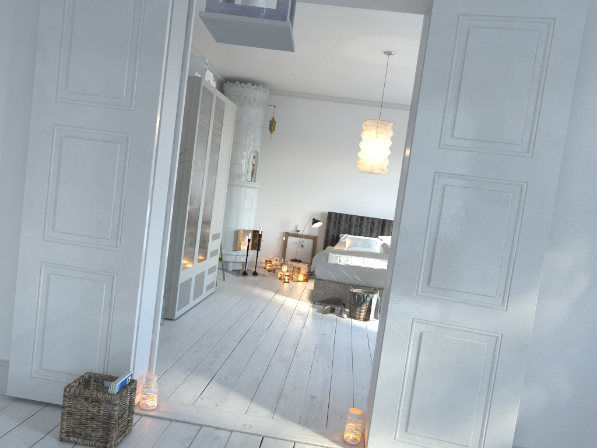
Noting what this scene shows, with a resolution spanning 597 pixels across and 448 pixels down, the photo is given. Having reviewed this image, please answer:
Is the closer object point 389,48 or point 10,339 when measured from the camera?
point 10,339

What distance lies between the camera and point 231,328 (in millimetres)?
4661

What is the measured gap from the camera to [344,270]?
19.8ft

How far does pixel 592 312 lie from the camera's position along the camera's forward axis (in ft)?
8.33

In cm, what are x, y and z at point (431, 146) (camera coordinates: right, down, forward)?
(64, -41, 247)

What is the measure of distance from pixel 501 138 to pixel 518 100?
18 centimetres

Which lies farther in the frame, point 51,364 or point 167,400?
point 167,400

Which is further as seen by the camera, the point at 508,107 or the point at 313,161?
the point at 313,161

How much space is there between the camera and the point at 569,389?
2576mm

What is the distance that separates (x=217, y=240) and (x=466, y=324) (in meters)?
3.82

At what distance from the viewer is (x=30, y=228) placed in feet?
8.85

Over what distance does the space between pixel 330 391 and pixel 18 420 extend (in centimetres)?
187

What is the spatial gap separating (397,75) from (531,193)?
416 centimetres

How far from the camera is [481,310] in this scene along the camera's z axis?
245 centimetres

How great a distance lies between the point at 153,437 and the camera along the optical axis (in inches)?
102

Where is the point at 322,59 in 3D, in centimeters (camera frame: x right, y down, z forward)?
(27, -198, 587)

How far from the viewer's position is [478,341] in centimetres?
247

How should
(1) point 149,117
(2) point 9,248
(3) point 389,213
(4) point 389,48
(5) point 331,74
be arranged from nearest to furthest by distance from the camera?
(1) point 149,117 → (2) point 9,248 → (4) point 389,48 → (5) point 331,74 → (3) point 389,213

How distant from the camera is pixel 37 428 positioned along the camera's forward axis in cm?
252

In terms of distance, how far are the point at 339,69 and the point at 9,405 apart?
4963 mm

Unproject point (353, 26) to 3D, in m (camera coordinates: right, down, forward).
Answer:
(0.49, -1.84, 4.61)

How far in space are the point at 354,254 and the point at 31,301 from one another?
4.59m

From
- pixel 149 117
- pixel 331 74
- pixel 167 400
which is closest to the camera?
pixel 149 117
